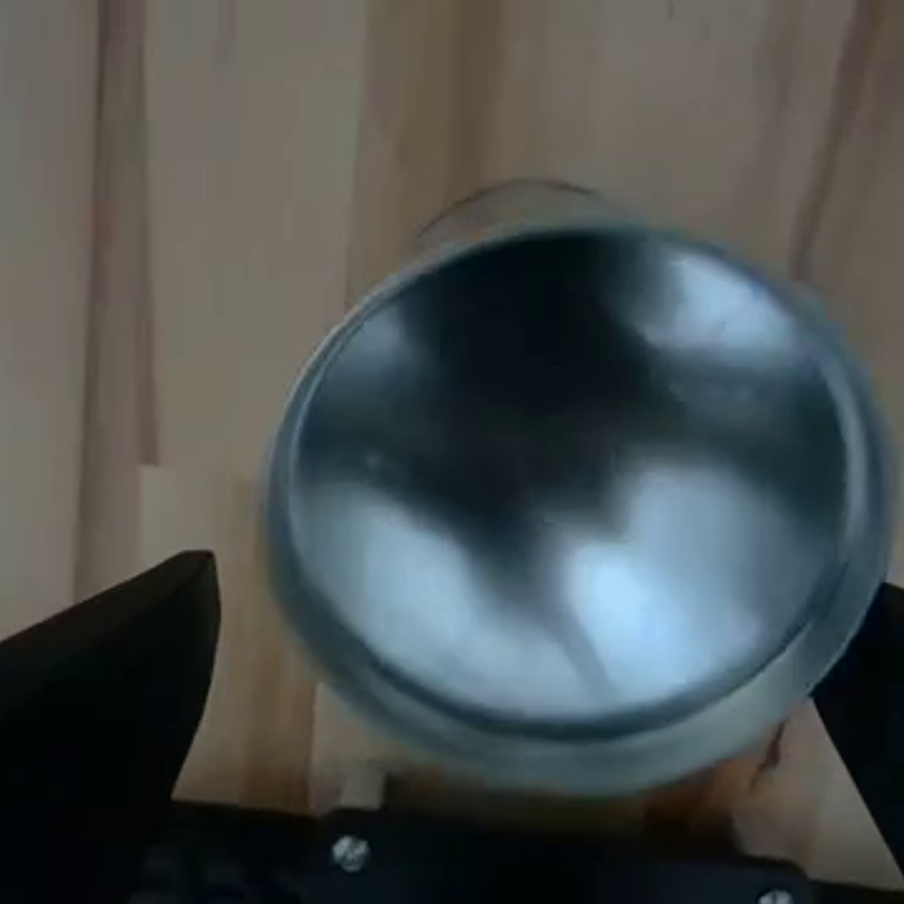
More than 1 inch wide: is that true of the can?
yes
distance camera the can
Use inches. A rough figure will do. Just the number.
3
